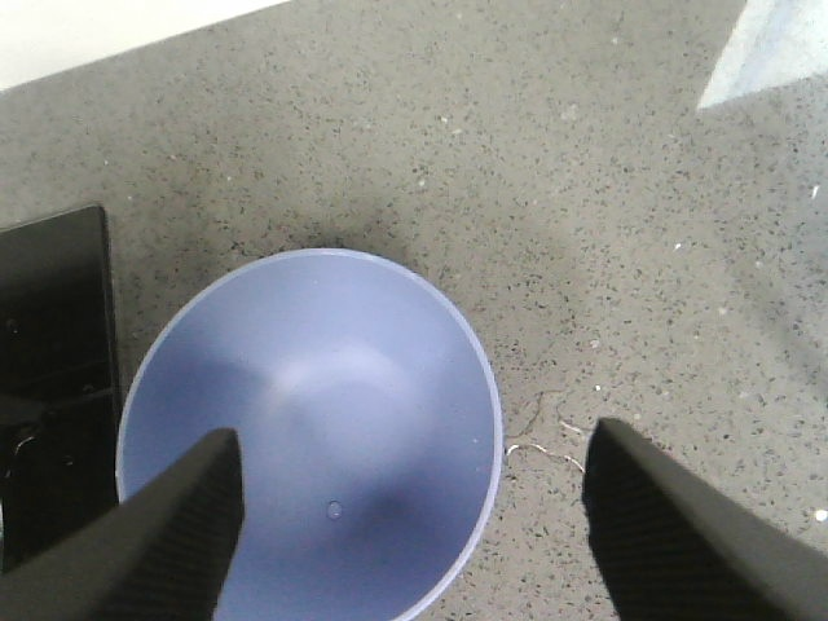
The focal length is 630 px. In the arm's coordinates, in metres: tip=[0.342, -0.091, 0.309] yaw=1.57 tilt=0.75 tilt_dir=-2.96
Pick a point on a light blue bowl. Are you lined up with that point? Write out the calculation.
Light blue bowl: pixel (312, 427)
Where the gripper would land if lowered vertically: (481, 507)
Gap right in the image ≈ -0.084 m
Gap up in the image ≈ 0.044 m
Image right, in the arm's axes = (cos(yaw), sin(yaw)) = (cos(1.57), sin(1.57)) = (0.001, 1.000)
Image up, in the arm's axes = (-sin(yaw), cos(yaw)) = (-1.000, 0.001)
Move = gap right × image right + gap up × image up = -0.084 × (0.001, 1.000) + 0.044 × (-1.000, 0.001) = (-0.044, -0.084) m
Target = tip + move = (0.342, -0.091) + (-0.044, -0.084) = (0.298, -0.175) m
Length of the move = √((-0.044)² + (-0.084)²) = 0.095 m
Lined up (within 0.02 m)? 0.095 ≥ 0.02, so no
